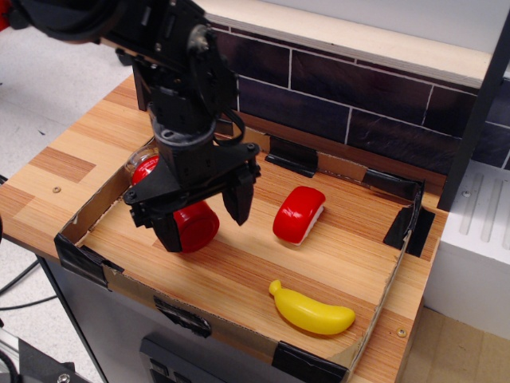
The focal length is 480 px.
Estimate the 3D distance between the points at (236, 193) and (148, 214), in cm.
6.7
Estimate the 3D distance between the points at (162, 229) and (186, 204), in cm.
2.6
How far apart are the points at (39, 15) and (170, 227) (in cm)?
18.7
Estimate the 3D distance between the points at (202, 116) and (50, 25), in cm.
12.3
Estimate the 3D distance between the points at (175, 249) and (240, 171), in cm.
7.8
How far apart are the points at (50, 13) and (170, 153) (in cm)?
14.2
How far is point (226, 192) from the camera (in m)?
0.389
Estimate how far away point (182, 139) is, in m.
0.300
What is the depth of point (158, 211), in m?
0.339
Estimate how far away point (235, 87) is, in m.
0.312
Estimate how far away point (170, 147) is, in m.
0.302
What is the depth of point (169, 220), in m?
0.344
